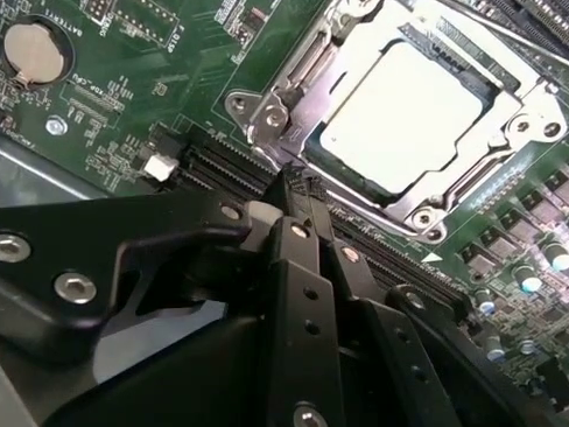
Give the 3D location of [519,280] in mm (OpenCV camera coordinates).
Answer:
(97, 28, 193)

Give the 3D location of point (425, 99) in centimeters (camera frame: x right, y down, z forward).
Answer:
(4.5, -3.7, 15.2)

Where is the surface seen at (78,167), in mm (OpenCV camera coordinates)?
(-81, -18, 179)

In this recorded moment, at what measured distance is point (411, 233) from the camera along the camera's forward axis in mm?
186

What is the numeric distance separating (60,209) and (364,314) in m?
0.064

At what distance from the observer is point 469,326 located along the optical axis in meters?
0.199

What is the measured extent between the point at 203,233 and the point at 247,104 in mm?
75

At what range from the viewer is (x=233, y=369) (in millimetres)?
74

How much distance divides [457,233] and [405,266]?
0.082 feet

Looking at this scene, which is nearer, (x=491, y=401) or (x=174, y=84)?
(x=491, y=401)

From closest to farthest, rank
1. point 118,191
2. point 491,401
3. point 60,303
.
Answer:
point 60,303, point 491,401, point 118,191

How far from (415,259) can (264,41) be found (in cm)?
10.8

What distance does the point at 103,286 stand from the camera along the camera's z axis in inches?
2.83

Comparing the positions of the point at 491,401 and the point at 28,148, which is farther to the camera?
the point at 28,148

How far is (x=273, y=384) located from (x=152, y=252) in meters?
0.038

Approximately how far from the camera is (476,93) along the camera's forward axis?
15.3 centimetres

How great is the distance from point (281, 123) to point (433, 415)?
0.109 m

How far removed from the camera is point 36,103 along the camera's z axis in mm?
166

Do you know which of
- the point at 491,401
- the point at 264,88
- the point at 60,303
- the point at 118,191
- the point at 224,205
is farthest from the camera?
the point at 118,191

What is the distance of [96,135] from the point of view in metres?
0.172

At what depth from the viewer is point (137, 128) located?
0.557ft

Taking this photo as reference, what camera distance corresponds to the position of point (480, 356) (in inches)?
4.18

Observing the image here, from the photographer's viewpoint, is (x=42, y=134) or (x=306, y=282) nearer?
(x=306, y=282)
